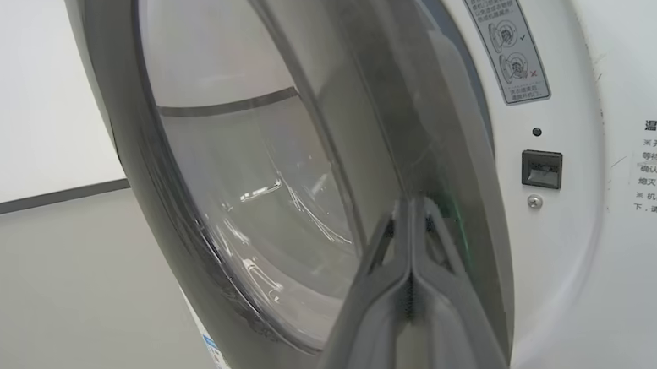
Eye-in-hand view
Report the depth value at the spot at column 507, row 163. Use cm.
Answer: 24.3
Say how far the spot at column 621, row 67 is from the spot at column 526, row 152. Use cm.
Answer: 7.2
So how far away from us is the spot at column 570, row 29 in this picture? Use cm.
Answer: 18.7
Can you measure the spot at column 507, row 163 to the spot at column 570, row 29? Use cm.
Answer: 8.5
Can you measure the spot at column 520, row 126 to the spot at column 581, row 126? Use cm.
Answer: 3.4
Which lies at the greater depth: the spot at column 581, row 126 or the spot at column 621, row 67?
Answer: spot at column 581, row 126
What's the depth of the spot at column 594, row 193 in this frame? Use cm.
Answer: 21.2
